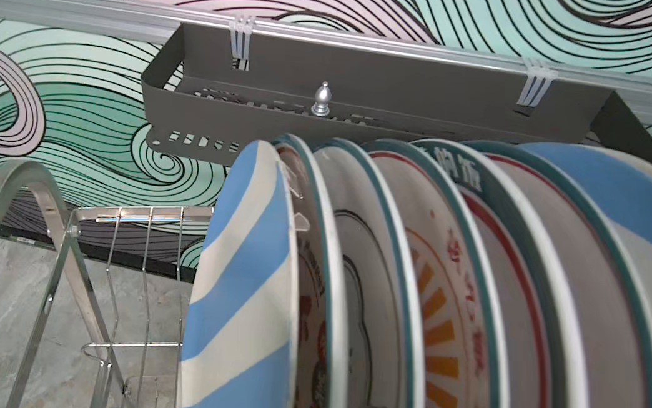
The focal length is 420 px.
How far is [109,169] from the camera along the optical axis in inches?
22.55

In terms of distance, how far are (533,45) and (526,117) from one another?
63 millimetres

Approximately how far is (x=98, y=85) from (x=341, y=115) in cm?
30.8

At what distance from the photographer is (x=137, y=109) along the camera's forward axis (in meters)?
0.503

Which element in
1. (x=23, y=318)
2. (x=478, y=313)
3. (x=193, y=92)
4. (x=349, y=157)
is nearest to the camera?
(x=478, y=313)

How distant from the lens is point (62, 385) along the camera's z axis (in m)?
0.499

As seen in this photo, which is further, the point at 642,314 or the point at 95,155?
the point at 95,155

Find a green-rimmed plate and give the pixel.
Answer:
(330, 288)

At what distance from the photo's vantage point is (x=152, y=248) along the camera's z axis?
0.662 metres

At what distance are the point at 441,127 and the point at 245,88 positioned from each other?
199mm

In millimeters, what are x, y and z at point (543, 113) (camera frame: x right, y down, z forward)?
(195, -80, 438)

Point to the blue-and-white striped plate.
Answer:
(235, 340)

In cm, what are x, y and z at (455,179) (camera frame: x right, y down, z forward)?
(5.4, -1.0, 19.9)

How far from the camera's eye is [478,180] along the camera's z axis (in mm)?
185

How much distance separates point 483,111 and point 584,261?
29.6cm

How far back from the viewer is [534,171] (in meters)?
0.194

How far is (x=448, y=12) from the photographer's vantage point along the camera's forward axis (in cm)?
41.9

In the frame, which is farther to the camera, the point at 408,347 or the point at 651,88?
the point at 651,88

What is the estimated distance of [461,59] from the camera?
1.373 ft
